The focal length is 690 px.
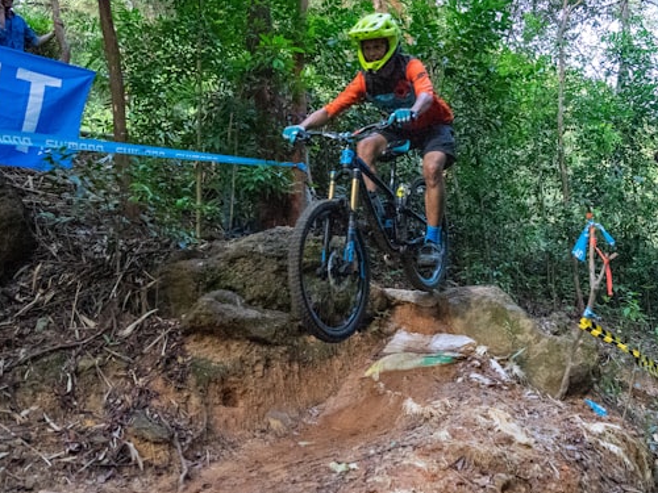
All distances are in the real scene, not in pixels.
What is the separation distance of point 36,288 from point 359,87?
2321 mm

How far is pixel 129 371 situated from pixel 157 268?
2.76 feet

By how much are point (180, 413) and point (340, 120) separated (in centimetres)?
398

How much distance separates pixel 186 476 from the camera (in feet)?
11.2

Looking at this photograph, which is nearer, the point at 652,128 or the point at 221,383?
the point at 221,383

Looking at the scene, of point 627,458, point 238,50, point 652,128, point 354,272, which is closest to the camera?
point 627,458

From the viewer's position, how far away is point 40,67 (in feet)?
16.4

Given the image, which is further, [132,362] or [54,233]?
[54,233]

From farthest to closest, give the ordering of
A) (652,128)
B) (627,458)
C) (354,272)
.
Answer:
(652,128)
(354,272)
(627,458)

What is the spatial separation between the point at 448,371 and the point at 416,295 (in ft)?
3.03

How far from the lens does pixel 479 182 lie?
7.95m

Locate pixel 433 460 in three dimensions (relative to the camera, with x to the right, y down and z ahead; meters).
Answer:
(0.46, 0.94, 3.02)

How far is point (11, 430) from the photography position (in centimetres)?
351

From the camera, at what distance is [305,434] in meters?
3.96

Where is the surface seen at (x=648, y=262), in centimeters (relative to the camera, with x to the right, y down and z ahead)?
(485, 25, 985)

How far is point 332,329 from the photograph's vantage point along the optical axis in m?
4.07

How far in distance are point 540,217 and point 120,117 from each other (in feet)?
20.6

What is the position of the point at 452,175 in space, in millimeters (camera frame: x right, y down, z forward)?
(1472, -849, 8093)

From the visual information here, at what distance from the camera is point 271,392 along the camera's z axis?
166 inches

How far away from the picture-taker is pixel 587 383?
474 cm

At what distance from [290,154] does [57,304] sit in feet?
8.69

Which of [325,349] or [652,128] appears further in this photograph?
[652,128]

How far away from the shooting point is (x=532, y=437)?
135 inches
